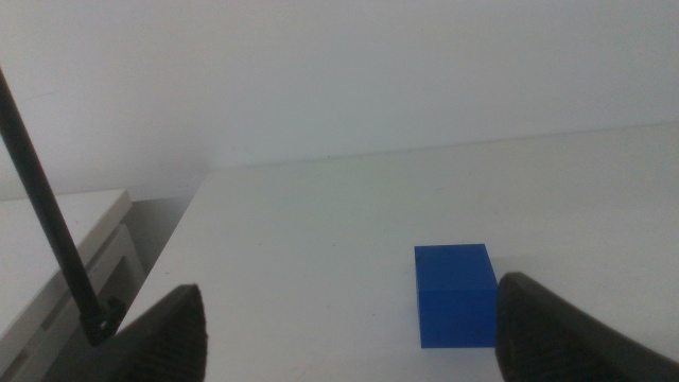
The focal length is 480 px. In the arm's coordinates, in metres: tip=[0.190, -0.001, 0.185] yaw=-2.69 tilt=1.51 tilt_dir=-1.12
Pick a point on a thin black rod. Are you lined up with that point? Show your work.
Thin black rod: at (48, 212)
Where the gripper would land if it went straight down: below the image
Gap right in the image ~ -0.269 m
Gap up in the image ~ 0.284 m
Image right, in the arm's axes = (cos(yaw), sin(yaw)) = (cos(-2.69), sin(-2.69)) = (-0.900, -0.436)
Image up, in the arm's axes = (-sin(yaw), cos(yaw)) = (0.436, -0.900)
Move = gap right * image right + gap up * image up = -0.269 * (-0.900, -0.436) + 0.284 * (0.436, -0.900) = (0.366, -0.138) m
Goal = tip + move = (0.190, -0.001) + (0.366, -0.138) = (0.556, -0.139) m
Distance to move = sqrt(0.366**2 + (-0.138)**2) = 0.391 m
Lined up (within 0.02 m)? 0.391 >= 0.02, so no
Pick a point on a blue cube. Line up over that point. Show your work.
Blue cube: at (456, 295)
Where the gripper would land if it went straight down: below the image
Gap right in the image ~ 0.057 m
Gap up in the image ~ 0.151 m
Image right, in the arm's axes = (cos(yaw), sin(yaw)) = (cos(-2.69), sin(-2.69)) = (-0.900, -0.436)
Image up, in the arm's axes = (-sin(yaw), cos(yaw)) = (0.436, -0.900)
Move = gap right * image right + gap up * image up = 0.057 * (-0.900, -0.436) + 0.151 * (0.436, -0.900) = (0.015, -0.161) m
Goal = tip + move = (0.190, -0.001) + (0.015, -0.161) = (0.205, -0.162) m
Distance to move = sqrt(0.015**2 + (-0.161)**2) = 0.162 m
Lined up to begin with (within 0.02 m)? 0.162 >= 0.02, so no
